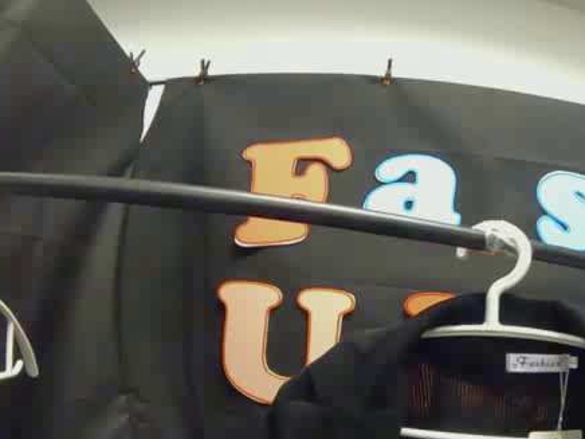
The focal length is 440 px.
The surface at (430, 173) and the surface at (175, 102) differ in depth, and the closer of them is the surface at (430, 173).
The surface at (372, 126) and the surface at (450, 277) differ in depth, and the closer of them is the surface at (450, 277).
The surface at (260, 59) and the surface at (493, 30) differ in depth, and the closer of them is the surface at (260, 59).
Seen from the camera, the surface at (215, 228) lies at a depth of 106.2 centimeters.
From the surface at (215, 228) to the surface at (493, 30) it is 155.6 centimeters.
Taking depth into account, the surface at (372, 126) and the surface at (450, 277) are 50.6 centimeters apart.
